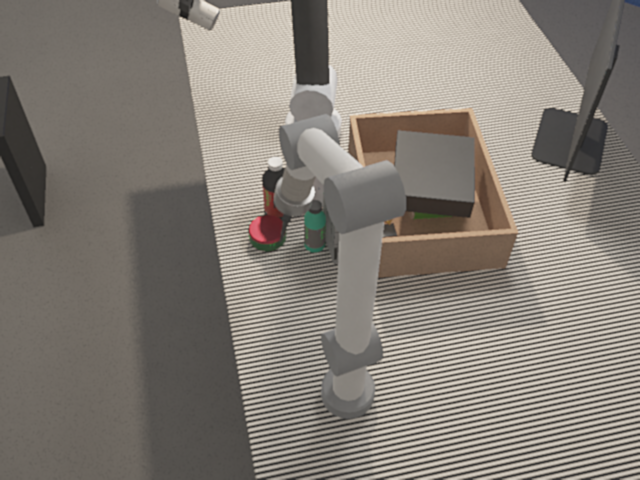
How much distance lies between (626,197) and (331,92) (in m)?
0.75

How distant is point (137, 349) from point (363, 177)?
155.3cm

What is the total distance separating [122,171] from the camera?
9.007 ft

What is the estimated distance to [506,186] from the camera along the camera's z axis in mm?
1691

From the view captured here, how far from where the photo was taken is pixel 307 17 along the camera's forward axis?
1516 millimetres

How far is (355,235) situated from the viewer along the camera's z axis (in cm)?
92.8

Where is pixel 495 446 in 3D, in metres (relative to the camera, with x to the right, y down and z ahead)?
(0.319, 0.376, 1.268)

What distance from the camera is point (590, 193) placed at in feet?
5.51

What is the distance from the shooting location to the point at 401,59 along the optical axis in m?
2.02

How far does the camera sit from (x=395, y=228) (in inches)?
62.89

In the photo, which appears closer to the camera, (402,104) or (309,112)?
(309,112)

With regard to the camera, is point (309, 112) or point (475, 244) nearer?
point (475, 244)

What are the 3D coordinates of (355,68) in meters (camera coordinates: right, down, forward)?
(0.101, -0.489, 1.986)

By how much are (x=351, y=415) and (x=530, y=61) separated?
124.2 cm

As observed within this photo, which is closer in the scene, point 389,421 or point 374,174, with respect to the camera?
point 374,174

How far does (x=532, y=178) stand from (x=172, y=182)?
1484 mm

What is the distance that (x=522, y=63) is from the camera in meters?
2.01
